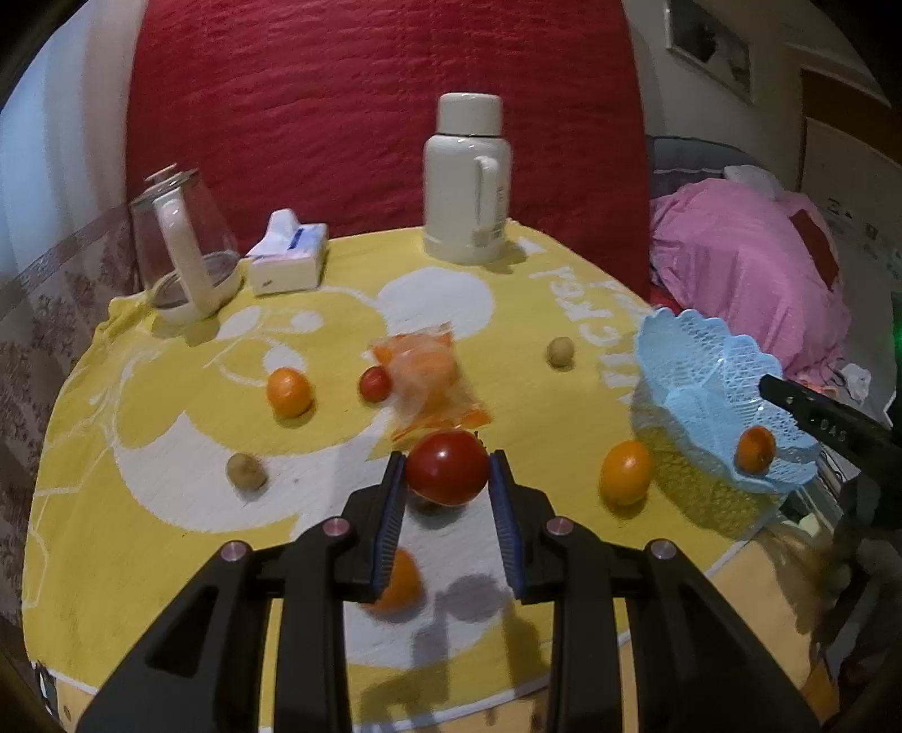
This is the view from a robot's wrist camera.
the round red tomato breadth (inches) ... 1.1
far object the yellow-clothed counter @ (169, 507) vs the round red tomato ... yellow-clothed counter
